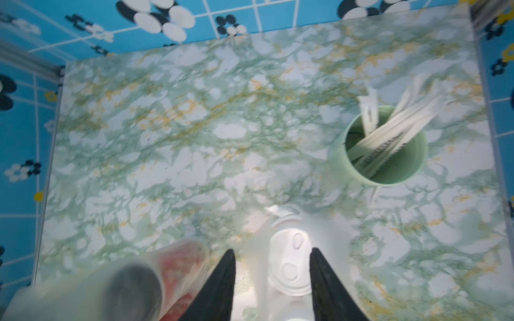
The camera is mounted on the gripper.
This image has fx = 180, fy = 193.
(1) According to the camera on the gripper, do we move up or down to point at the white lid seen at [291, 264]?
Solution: Down.
